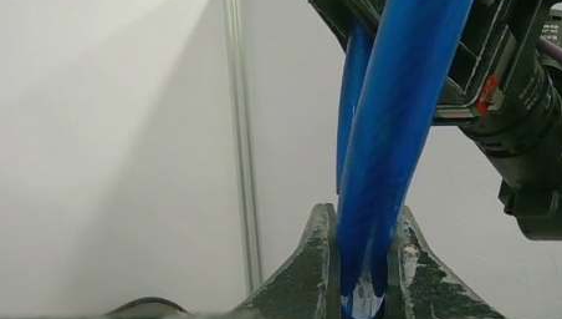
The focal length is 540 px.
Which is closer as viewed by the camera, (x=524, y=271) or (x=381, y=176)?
(x=381, y=176)

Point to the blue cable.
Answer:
(404,85)

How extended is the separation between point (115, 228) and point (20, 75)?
0.900 ft

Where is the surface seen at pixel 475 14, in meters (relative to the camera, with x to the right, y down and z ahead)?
(0.098, -0.073, 0.258)

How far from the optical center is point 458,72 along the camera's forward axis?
0.799 ft

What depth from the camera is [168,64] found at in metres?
1.063

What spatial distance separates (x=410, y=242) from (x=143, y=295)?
924mm

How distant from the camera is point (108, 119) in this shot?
0.957 m

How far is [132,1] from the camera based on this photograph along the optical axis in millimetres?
1014

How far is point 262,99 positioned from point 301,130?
119mm

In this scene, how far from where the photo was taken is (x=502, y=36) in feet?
0.807

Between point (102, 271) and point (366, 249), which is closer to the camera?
point (366, 249)

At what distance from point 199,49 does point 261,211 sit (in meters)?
0.357

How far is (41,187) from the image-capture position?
33.86 inches

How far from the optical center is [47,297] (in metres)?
0.848

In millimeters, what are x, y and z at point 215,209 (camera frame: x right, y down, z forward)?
(-125, 100, 1118)

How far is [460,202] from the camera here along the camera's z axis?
2.981ft

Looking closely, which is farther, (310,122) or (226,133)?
(226,133)
